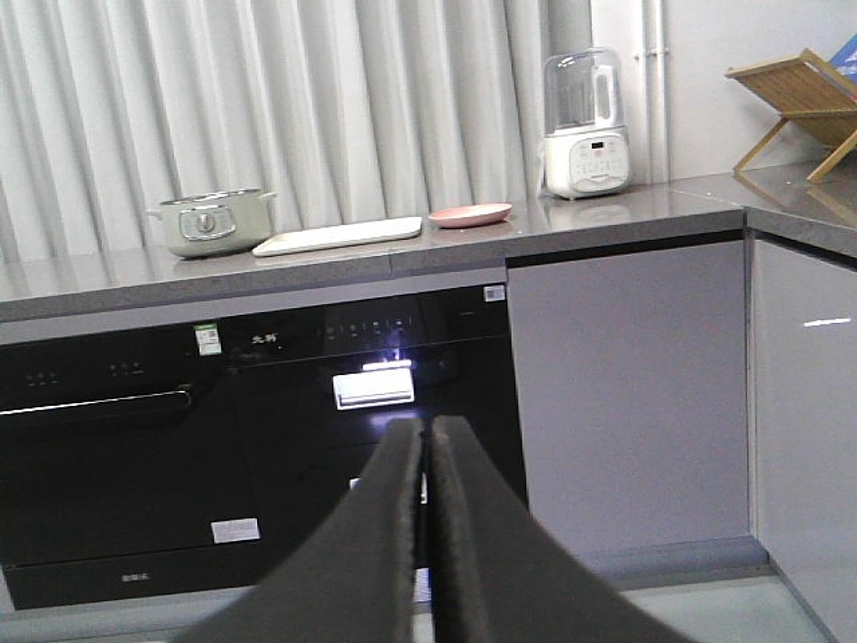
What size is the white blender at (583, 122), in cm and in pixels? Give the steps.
Physical size ≈ 36.3 cm
Edge pixels: (578, 53), (589, 196)
Apparent size = √((589 − 578)² + (196 − 53)²) = 143 px
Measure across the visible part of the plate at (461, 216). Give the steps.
Physical size ≈ 17.4 cm
Edge pixels: (433, 220), (509, 210)
Apparent size = √((509 − 433)² + (220 − 210)²) = 77 px
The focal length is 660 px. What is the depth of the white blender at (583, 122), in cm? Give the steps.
Distance from the camera = focal length × physical size ÷ apparent size = 660 × 36.3 ÷ 143 = 167.5 cm
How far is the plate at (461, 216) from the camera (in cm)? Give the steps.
Distance from the camera = focal length × physical size ÷ apparent size = 660 × 17.4 ÷ 77 = 149.1 cm
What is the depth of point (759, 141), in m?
1.859
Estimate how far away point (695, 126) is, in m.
1.855
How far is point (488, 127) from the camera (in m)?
1.886
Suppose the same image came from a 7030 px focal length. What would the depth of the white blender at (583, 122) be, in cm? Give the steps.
Distance from the camera = focal length × physical size ÷ apparent size = 7030 × 36.3 ÷ 143 = 1784.5 cm
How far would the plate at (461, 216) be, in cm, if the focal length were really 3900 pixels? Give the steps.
Distance from the camera = focal length × physical size ÷ apparent size = 3900 × 17.4 ÷ 77 = 881.3 cm
